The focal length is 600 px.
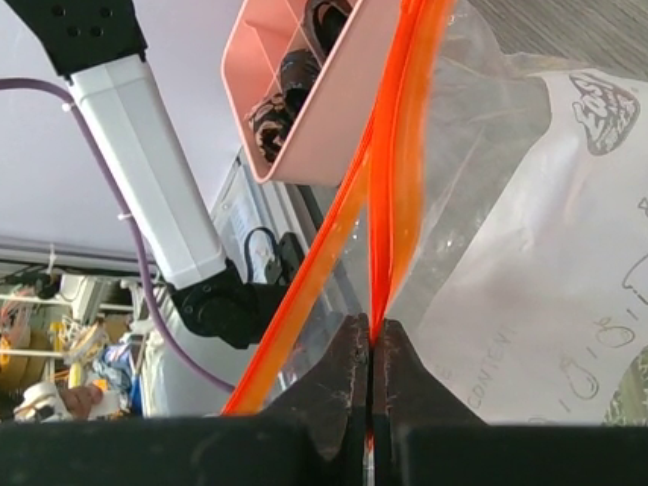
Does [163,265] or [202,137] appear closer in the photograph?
[163,265]

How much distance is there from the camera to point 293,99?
1.789ft

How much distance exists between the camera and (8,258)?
801 mm

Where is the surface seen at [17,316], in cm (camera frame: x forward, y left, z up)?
(412.6, 201.6, -49.0)

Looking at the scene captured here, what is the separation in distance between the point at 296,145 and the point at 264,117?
60 mm

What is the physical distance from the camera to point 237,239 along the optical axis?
0.813 meters

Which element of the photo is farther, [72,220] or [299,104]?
[72,220]

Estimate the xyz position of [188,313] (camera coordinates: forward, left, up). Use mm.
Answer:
(538, 118, -63)

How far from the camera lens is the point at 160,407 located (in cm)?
100.1

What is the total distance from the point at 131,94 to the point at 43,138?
35.5 cm

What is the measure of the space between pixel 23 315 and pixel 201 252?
4.105 m

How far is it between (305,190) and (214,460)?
656 millimetres

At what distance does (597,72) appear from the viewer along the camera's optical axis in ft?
1.150

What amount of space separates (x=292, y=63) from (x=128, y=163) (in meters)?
0.188

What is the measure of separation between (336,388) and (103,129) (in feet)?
1.282

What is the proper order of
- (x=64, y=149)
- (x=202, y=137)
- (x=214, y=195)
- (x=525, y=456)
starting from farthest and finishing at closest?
1. (x=214, y=195)
2. (x=202, y=137)
3. (x=64, y=149)
4. (x=525, y=456)

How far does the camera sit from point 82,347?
149.86 inches

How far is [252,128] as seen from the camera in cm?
62.0

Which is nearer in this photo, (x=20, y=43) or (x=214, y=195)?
(x=20, y=43)

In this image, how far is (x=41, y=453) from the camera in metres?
0.035

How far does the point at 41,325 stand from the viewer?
4183 millimetres

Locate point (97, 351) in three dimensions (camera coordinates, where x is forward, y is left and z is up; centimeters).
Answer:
(363.9, 132.6, -64.4)

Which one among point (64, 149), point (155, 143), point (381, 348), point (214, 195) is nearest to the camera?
point (381, 348)
